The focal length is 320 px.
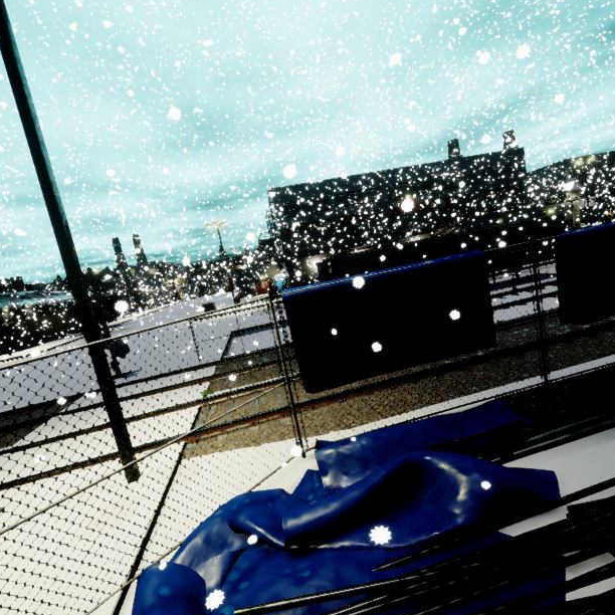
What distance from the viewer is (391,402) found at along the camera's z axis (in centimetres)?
741

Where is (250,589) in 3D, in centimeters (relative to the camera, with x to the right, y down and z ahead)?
(-64, 319, 364)

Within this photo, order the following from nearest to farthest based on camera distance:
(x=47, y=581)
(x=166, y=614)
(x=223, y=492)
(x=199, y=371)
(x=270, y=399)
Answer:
(x=166, y=614), (x=47, y=581), (x=223, y=492), (x=270, y=399), (x=199, y=371)

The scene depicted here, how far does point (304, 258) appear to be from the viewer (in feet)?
157

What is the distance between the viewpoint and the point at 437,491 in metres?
4.29

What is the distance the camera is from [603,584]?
3105mm

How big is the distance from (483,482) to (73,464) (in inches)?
316

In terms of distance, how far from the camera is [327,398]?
7896 mm

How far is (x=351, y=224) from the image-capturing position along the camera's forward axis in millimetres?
45081

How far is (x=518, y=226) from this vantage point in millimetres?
20052

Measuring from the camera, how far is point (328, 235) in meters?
48.0

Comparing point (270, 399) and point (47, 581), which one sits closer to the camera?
point (47, 581)

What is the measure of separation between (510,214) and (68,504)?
4718 cm

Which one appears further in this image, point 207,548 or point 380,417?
point 380,417

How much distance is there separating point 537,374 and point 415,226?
46.2 m

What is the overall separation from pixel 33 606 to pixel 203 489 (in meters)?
2.38

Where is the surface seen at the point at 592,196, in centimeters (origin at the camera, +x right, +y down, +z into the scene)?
(6288, -2456, 7089)

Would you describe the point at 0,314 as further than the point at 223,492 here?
Yes

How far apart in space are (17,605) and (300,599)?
3677mm

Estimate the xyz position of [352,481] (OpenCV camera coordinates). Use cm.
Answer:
(71, 274, 506)

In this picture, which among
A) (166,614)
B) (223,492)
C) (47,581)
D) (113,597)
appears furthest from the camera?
(223,492)

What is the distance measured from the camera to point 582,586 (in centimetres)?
302

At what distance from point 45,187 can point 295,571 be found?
6.85 meters
